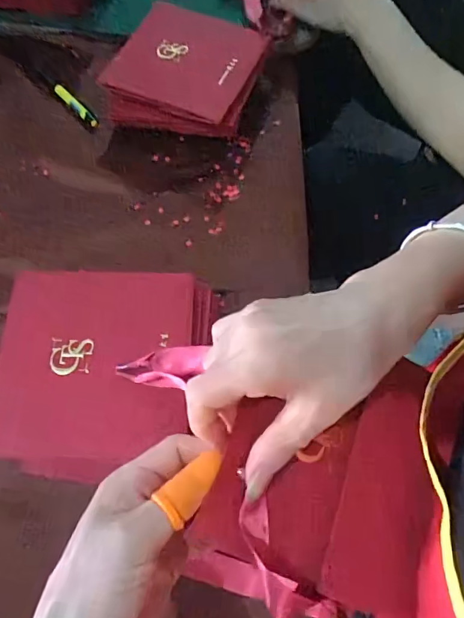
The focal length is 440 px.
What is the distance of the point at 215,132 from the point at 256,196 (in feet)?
0.273

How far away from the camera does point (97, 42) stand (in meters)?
0.522

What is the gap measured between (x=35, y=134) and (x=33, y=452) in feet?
1.176

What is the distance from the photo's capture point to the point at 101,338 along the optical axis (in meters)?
0.325

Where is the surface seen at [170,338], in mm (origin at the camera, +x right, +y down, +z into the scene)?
(-45, 21, 327)

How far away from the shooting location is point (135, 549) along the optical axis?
0.639ft

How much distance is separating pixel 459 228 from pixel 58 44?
1.643ft

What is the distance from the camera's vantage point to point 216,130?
0.463 meters

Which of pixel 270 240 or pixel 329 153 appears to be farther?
pixel 329 153

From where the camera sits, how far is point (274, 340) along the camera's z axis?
201 millimetres

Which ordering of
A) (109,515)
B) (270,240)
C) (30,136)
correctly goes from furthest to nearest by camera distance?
(30,136) → (270,240) → (109,515)

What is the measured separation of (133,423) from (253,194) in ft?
0.860

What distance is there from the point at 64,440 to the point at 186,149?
1.048 ft

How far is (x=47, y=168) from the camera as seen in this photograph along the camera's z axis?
0.463 metres

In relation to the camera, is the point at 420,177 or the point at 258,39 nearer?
the point at 258,39

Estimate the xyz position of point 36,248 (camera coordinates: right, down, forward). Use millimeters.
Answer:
(-186, -58, 424)

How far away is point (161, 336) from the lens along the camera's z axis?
0.327 meters

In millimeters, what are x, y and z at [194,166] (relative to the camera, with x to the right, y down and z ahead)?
(-39, -150, 465)

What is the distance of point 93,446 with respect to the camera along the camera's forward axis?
0.983ft

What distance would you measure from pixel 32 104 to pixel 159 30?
166 mm

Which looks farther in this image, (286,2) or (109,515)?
(286,2)

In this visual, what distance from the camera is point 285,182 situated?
46.9 cm

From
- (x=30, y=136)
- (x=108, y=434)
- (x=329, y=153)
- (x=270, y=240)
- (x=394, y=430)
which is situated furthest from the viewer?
(x=329, y=153)
